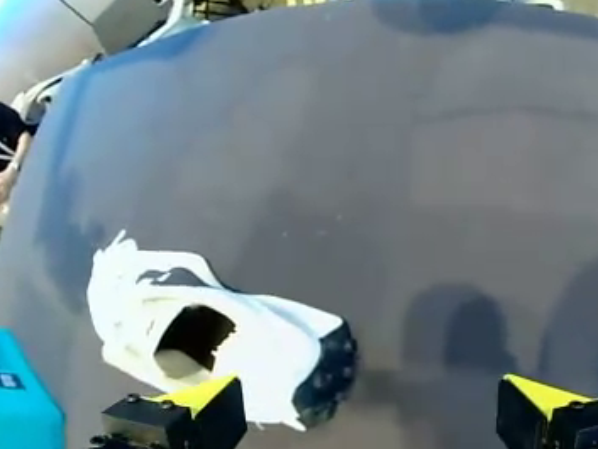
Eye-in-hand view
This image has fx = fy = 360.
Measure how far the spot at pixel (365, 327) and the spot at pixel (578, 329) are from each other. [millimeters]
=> It comes to 156 millimeters.
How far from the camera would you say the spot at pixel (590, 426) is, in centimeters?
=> Somewhere near 4.7 centimeters.
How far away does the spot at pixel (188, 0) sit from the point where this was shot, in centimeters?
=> Somewhere near 147.9 centimeters.
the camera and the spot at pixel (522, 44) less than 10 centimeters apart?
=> No
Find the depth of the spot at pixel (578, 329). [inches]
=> Roughly 7.1 inches from the viewpoint.
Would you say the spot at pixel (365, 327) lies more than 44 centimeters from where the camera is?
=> No
